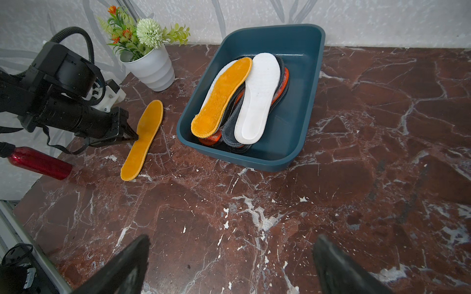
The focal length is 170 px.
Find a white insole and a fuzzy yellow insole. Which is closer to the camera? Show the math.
White insole: at (262, 80), depth ≈ 37.2 cm
Fuzzy yellow insole: at (152, 115), depth ≈ 48.4 cm
Compare the depths: 37.2 < 48.4
Closer to the camera: white insole
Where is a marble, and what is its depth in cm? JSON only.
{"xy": [373, 186], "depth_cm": 27.0}
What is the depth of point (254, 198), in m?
0.308
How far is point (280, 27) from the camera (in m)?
0.408
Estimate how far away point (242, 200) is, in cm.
31.4
